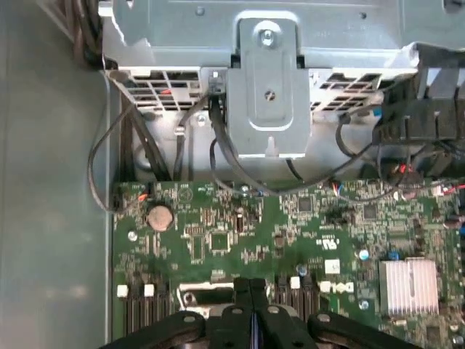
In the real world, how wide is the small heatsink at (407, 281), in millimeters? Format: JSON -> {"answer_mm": 47}
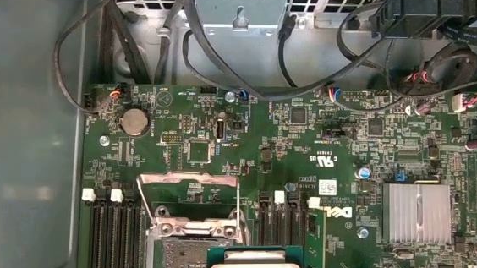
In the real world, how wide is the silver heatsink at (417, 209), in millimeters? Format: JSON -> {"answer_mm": 46}
